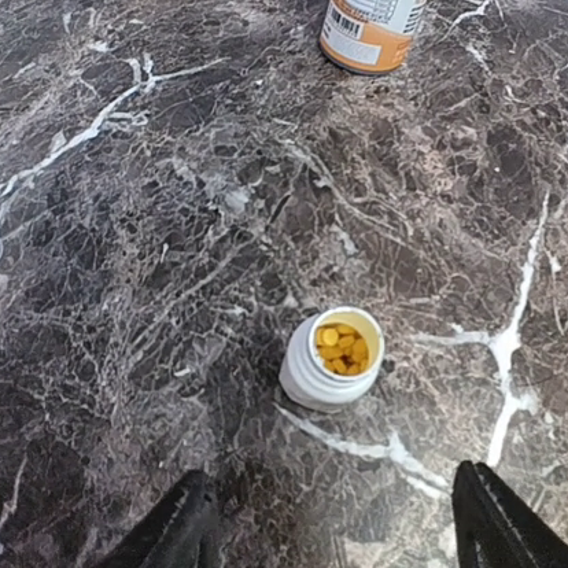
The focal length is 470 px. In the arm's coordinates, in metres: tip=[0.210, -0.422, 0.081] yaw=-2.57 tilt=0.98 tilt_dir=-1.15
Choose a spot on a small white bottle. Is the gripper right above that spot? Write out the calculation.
Small white bottle: at (309, 383)
Going straight down, the gripper lands at: (297, 494)
Error right in the picture ≈ -0.001 m
Error up in the picture ≈ 0.033 m
Picture right, in the arm's axes = (cos(yaw), sin(yaw)) = (cos(-2.57), sin(-2.57)) = (-0.841, -0.541)
Picture up, in the arm's axes = (-sin(yaw), cos(yaw)) = (0.541, -0.841)
Move = error right × picture right + error up × picture up = -0.001 × (-0.841, -0.541) + 0.033 × (0.541, -0.841) = (0.019, -0.027) m
Goal = tip + move = (0.210, -0.422) + (0.019, -0.027) = (0.229, -0.449) m
Distance to move = √(0.019² + (-0.027)²) = 0.033 m
Lined up (within 0.02 m)? 0.033 ≥ 0.02, so no
